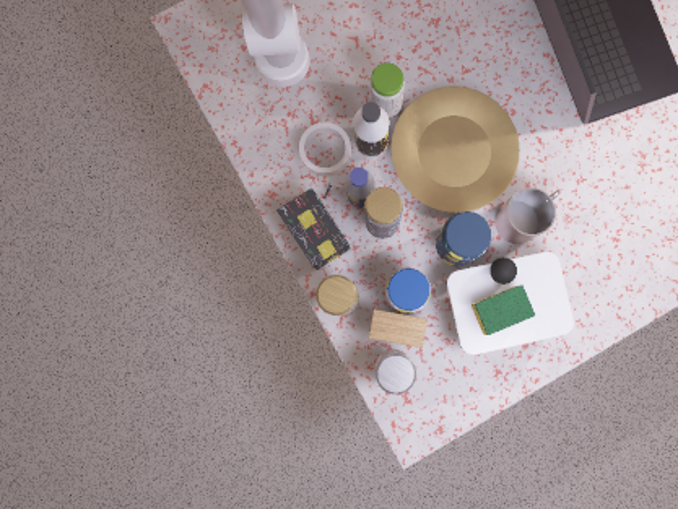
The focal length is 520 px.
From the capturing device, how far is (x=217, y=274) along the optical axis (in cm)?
175.0

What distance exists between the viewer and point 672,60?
37.94 inches

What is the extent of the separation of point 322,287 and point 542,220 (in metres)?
0.422

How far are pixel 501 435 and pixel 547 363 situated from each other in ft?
2.650

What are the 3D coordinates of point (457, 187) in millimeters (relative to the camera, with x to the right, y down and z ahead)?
(225, -125, 970)

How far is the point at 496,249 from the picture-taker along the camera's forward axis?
0.955m

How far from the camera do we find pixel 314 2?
40.91 inches

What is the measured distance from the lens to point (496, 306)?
2.698 feet

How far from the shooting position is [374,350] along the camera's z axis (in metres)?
0.948

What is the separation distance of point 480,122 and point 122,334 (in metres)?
1.330

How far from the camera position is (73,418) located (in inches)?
67.87

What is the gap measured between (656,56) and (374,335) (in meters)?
0.765

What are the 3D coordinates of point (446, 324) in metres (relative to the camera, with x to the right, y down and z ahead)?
(0.199, 0.130, 0.944)

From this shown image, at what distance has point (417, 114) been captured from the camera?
98.4 cm

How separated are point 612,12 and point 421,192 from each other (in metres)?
0.518

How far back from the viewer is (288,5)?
0.889m

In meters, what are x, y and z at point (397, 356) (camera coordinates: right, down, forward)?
(0.095, 0.165, 0.824)

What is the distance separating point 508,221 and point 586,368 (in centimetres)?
100.9
